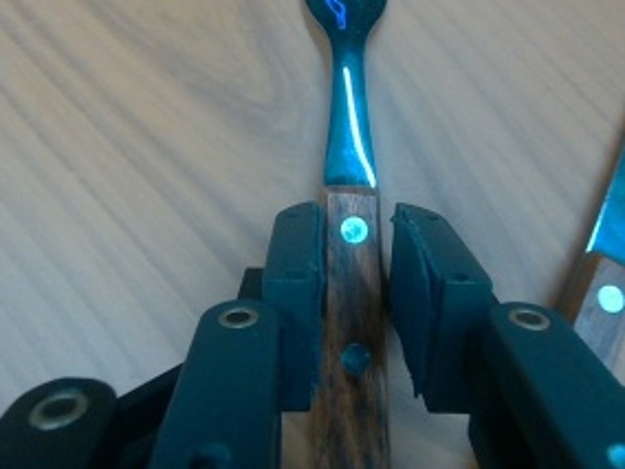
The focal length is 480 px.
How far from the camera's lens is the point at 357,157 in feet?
0.368

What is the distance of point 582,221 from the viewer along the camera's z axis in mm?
117

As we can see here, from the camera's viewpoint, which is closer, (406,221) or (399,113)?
(406,221)

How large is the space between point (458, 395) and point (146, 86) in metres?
0.100

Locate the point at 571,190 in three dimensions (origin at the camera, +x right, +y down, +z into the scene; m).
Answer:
(0.065, -0.011, 0.118)

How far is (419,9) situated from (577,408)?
0.358 feet

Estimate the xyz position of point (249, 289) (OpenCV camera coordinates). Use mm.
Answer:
(-11, 10, 87)

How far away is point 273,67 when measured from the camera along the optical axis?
4.80 inches

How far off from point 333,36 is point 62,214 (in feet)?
0.259

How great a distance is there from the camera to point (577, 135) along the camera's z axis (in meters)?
0.122

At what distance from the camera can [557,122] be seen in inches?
4.81

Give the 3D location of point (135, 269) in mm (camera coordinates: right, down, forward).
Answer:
(-40, 8, 109)

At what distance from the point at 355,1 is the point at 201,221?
0.225 ft

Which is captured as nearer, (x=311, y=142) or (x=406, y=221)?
(x=406, y=221)

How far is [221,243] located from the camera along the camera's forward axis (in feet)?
0.364

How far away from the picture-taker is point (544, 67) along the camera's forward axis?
12.6 centimetres

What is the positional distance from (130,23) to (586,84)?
120 mm

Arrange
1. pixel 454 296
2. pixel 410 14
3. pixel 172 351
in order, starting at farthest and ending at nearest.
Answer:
pixel 410 14 > pixel 172 351 > pixel 454 296

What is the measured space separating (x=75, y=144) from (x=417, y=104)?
8.4 cm

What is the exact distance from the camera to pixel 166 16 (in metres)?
0.123

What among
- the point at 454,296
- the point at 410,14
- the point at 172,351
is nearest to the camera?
the point at 454,296

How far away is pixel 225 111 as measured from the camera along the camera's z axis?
118mm
